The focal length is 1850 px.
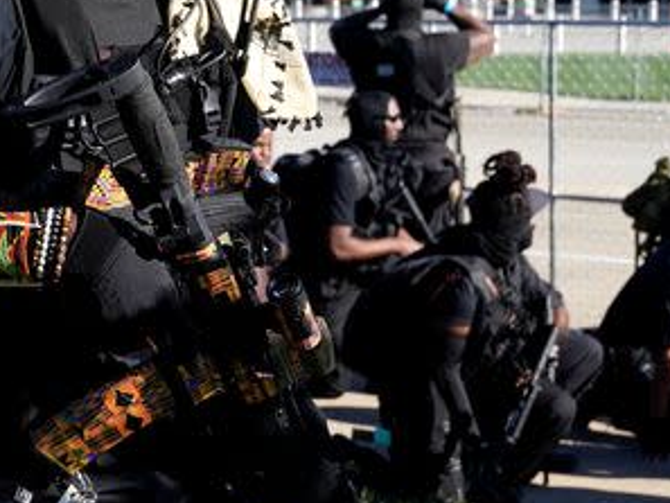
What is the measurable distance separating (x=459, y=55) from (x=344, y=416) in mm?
1936

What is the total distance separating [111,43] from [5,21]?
0.19 m

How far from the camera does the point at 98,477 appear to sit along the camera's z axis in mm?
2751

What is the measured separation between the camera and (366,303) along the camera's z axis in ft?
24.7

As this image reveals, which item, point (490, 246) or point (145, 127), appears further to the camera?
point (490, 246)

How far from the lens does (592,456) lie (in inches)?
332

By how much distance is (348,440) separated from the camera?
7.78 meters

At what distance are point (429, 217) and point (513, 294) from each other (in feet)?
5.10

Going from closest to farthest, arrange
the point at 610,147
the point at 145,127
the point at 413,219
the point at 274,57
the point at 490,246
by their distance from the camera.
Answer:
the point at 145,127 → the point at 274,57 → the point at 490,246 → the point at 413,219 → the point at 610,147

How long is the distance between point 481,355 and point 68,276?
5074mm

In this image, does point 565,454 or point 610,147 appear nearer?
point 565,454

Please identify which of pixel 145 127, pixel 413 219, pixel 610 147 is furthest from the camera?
pixel 610 147

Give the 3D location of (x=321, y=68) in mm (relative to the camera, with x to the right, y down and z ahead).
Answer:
(-99, -1361, 13814)

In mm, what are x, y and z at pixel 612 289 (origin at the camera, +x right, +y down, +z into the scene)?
(1820, 247, 12499)

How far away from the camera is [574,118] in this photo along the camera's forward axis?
16901mm

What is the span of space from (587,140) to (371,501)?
9980 millimetres

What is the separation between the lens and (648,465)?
8253mm

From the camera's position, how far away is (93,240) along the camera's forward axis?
8.25 ft

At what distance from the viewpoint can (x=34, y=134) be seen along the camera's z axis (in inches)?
104

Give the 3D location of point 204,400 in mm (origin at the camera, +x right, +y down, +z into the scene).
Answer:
(-189, 215, 2685)

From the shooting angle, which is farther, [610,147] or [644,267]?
[610,147]

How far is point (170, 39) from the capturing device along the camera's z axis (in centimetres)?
280

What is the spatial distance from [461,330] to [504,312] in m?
0.31
